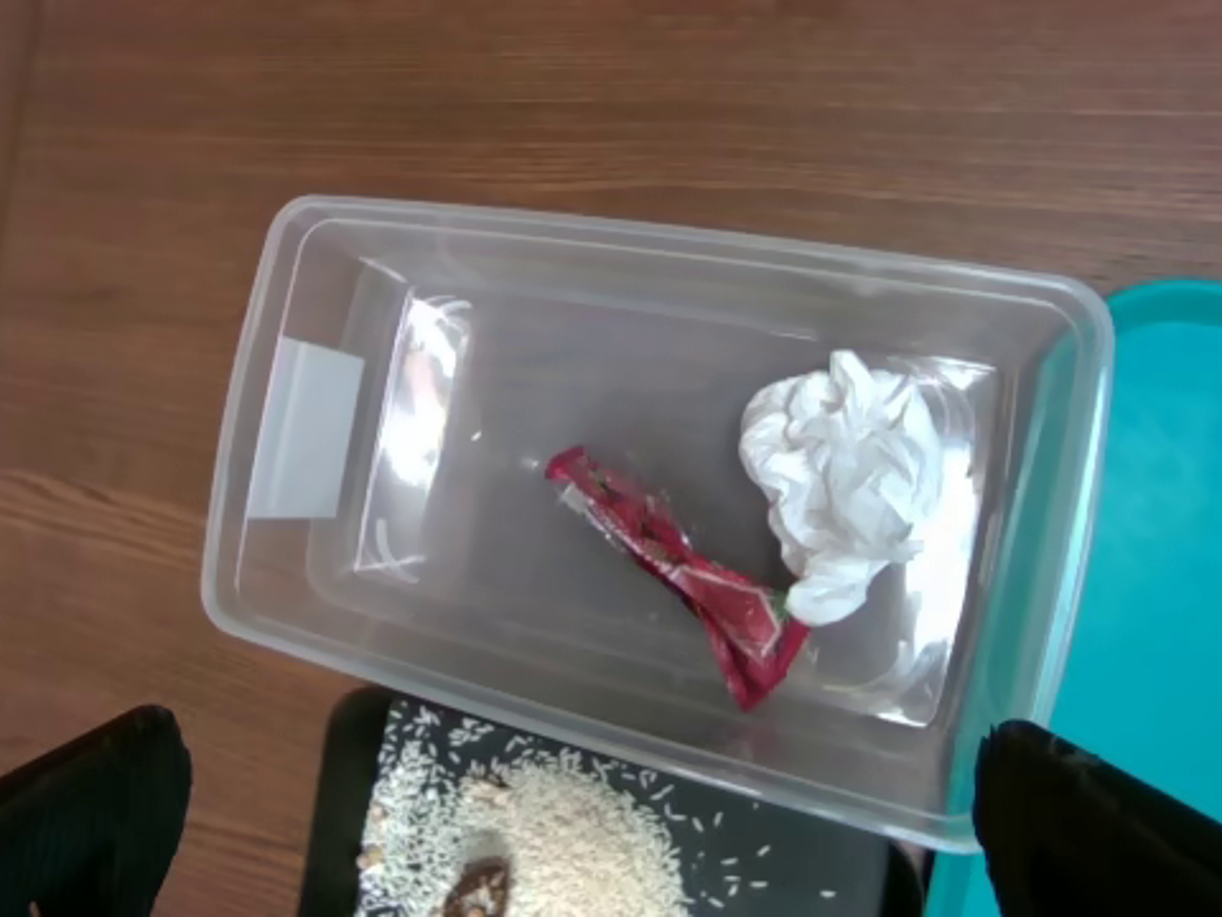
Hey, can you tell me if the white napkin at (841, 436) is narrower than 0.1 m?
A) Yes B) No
A) Yes
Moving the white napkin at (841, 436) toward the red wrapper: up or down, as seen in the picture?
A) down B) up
A) down
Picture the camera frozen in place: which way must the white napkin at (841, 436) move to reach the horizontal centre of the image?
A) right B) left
B) left
